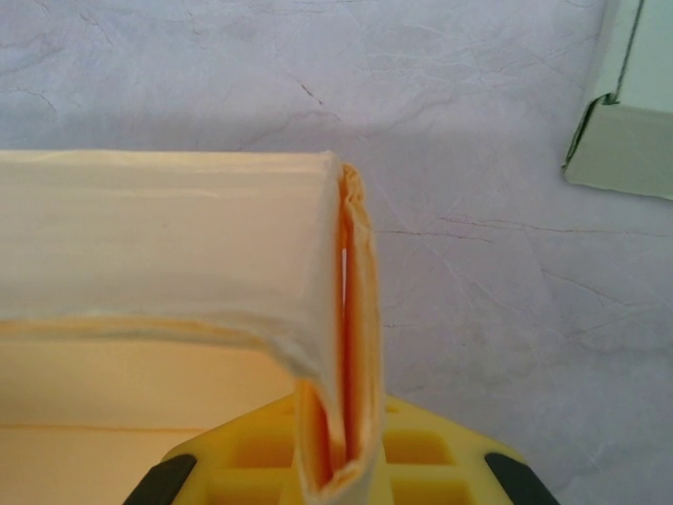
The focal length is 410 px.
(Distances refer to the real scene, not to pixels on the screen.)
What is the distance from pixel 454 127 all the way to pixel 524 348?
91 millimetres

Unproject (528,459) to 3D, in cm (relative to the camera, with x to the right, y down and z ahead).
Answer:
(5.9, 6.2, 12.3)

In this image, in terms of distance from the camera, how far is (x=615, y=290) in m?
0.133

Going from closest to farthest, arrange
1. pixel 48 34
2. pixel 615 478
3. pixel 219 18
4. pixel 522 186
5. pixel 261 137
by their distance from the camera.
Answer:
pixel 615 478
pixel 522 186
pixel 261 137
pixel 219 18
pixel 48 34

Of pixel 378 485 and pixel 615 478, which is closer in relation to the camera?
pixel 378 485

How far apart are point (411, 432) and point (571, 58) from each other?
0.555 ft

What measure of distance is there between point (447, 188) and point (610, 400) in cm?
8.8

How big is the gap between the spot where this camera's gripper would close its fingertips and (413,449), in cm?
2.5

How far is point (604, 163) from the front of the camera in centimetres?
13.2

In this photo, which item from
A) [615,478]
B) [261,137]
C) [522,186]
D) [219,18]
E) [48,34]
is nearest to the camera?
[615,478]

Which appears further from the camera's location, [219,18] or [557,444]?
[219,18]

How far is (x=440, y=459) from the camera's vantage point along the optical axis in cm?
6.7

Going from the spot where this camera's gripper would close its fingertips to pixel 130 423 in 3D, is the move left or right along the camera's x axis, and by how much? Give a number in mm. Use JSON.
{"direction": "left", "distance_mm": 65}

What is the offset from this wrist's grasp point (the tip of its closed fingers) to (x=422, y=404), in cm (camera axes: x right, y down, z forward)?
(2.9, 1.5, 4.4)

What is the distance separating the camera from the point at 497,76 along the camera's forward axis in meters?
0.173

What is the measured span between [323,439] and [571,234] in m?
0.119

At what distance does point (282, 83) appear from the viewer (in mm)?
205

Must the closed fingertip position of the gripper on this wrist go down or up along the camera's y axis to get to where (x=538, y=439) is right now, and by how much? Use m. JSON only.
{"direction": "down", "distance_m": 0.021}

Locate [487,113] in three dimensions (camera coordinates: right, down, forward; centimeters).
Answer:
(6.4, -5.8, 16.8)

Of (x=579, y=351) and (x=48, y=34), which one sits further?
(x=48, y=34)

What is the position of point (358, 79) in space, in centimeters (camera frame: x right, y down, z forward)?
(1.2, -8.2, 19.3)

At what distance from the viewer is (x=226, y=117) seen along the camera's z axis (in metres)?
0.207

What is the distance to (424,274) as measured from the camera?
0.152 m

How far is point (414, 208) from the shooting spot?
6.38 inches

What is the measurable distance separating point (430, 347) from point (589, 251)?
63mm

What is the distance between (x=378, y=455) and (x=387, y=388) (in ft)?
0.264

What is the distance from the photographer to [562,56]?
168mm
